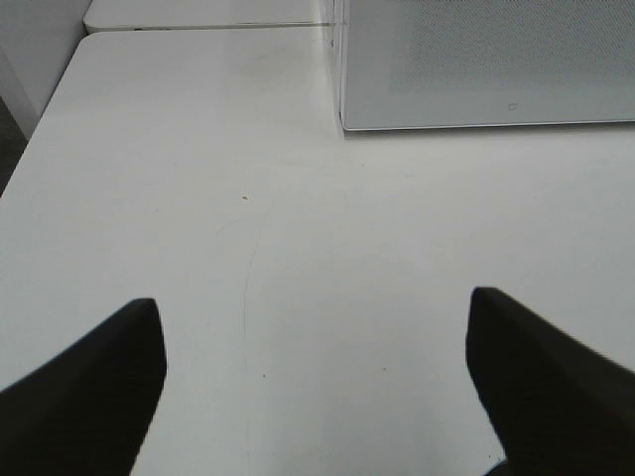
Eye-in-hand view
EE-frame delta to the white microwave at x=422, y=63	0.11 meters right, then 0.04 meters up, then 0.39 meters forward
